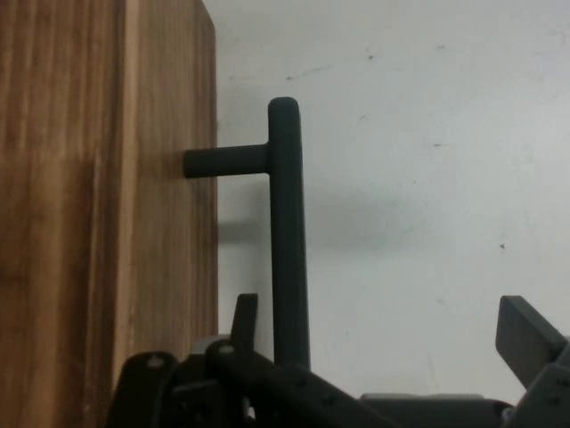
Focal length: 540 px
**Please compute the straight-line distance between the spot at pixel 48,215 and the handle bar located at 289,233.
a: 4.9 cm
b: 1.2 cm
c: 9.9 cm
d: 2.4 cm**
c

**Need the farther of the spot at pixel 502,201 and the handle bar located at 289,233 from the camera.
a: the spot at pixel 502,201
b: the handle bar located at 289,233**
a

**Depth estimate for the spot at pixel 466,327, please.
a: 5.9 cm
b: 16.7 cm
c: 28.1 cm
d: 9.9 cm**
c

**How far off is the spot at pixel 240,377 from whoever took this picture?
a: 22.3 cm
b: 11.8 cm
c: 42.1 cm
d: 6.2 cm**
b

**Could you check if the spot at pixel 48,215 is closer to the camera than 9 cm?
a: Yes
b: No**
b

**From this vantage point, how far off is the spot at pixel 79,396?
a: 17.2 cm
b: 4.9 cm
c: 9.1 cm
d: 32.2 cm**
a

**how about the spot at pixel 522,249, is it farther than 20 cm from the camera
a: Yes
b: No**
a

